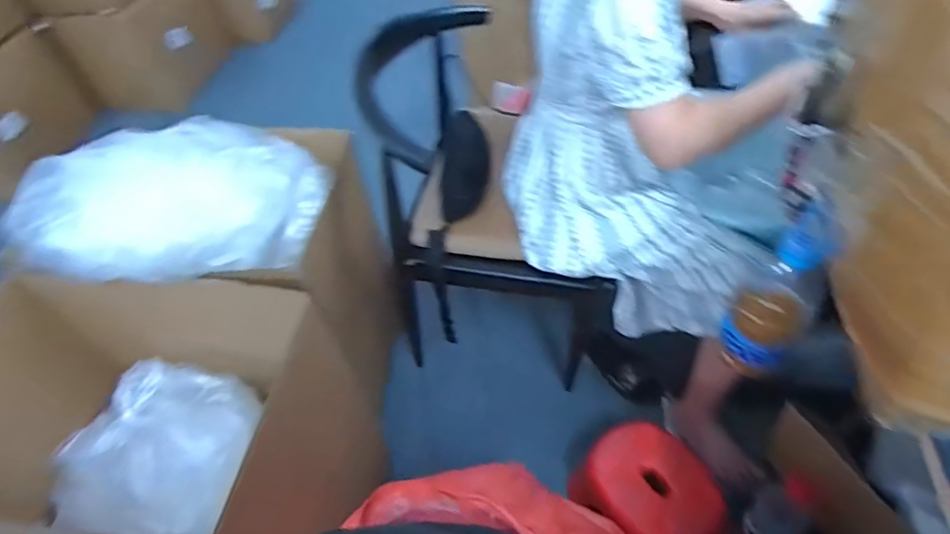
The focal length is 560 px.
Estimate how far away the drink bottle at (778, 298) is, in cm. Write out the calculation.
Edges: (834, 214), (724, 357)
True span ~ 22.6 cm
Span in the image = sqrt((834 - 724)**2 + (357 - 214)**2) = 180 px
Distance from the camera = focal length * true span / span in the image = 560 * 22.6 / 180 = 70.3 cm
